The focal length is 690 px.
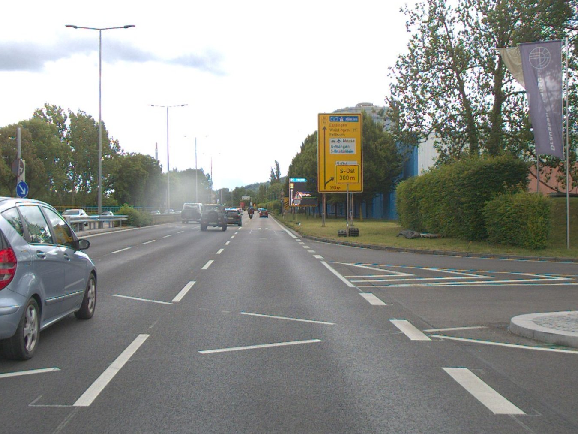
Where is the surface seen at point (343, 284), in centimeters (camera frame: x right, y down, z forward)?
(113, 133, 1427)

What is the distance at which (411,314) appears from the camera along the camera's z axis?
10551mm

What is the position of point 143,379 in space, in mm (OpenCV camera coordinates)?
(-1357, 1447, 6455)

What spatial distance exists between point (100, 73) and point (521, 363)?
1446 inches

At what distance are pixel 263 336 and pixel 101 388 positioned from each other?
295cm

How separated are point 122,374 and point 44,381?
2.35ft

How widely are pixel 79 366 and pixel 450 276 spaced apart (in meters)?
11.1

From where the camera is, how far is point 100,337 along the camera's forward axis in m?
8.26

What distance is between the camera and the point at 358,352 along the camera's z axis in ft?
25.7

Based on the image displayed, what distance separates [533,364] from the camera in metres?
7.31

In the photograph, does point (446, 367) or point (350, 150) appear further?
point (350, 150)

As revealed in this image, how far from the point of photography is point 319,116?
165ft

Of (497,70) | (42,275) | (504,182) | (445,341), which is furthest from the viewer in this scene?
(497,70)

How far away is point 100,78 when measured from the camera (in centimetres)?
4024

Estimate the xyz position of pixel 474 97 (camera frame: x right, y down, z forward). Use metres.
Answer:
(12.13, -7.47, 45.31)

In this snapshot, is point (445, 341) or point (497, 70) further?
point (497, 70)

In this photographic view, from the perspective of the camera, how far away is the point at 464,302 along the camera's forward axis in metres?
11.9

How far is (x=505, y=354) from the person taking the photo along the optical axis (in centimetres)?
783

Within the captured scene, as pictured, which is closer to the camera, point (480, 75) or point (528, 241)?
point (528, 241)

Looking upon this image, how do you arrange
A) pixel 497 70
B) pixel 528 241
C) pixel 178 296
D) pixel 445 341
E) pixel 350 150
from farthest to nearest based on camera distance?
pixel 350 150 → pixel 497 70 → pixel 528 241 → pixel 178 296 → pixel 445 341

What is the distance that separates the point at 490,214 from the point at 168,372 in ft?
72.4

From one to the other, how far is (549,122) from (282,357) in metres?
19.4

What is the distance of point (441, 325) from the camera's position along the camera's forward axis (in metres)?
9.72
